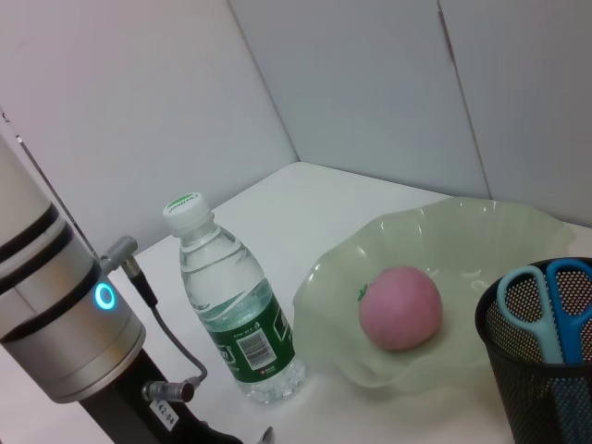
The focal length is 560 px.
**Tell me whether the point at (73, 88) is closer to the camera than the fruit plate at (518, 232).**
no

**Work out how far the point at (73, 88) is from the fruit plate at (518, 232). (in cm) A rough figure will do.**
62

**Which lies at the greater depth: the point at (350, 223) or the peach at (400, 308)?**
point at (350, 223)

**The point at (72, 361) is how far from the camera? (in cm) A rough figure will do.**
27

**Which sits further from the lens, the point at (309, 176) or the point at (562, 54)?**
point at (309, 176)

**How far does the camera sit from the point at (532, 145)? (in cm) A rough figure will do.**
51

**For this image, determine the depth of the point at (532, 411). (in cm) A rough figure will do.**
28

